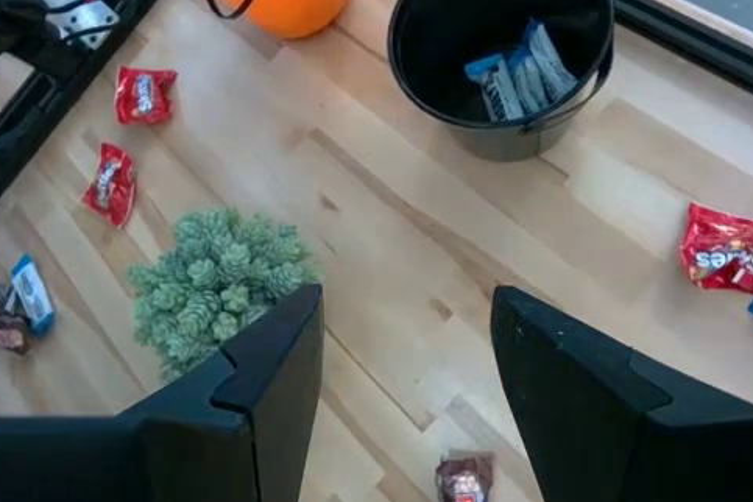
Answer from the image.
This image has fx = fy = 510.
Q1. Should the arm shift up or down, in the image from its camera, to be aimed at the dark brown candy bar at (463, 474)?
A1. Down

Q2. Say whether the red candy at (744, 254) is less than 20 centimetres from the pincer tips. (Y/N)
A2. N

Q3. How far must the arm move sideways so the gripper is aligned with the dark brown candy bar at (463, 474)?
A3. 5.5 centimetres to the right

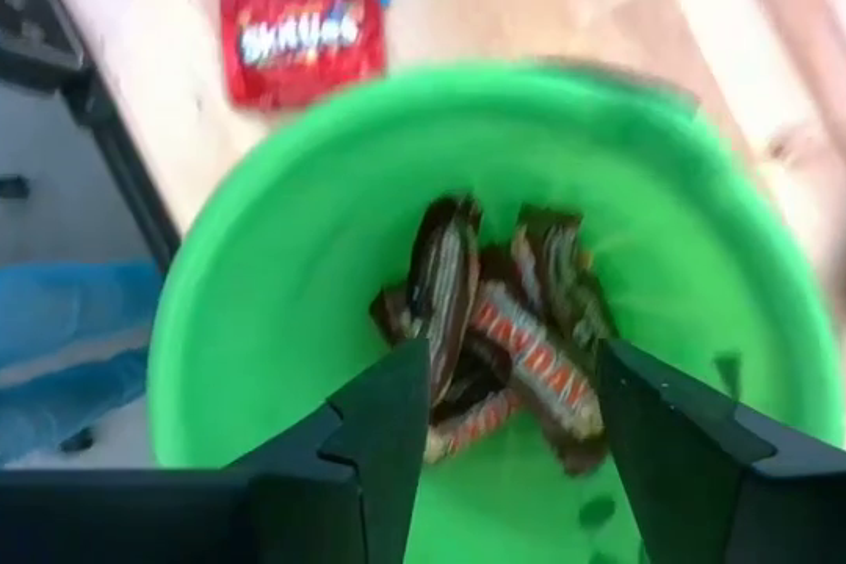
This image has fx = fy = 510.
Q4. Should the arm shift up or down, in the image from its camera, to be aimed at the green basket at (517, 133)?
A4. Up

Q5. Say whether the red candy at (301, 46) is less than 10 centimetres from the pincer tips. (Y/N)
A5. N

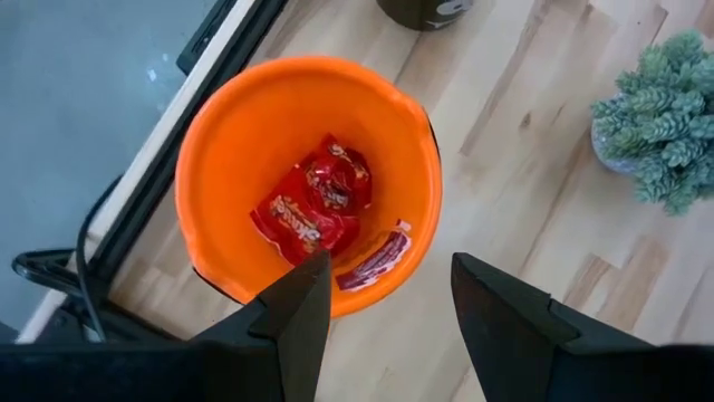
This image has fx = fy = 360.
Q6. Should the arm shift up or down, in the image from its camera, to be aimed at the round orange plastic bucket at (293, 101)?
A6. Up

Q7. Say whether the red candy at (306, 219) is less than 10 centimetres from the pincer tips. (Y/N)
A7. N

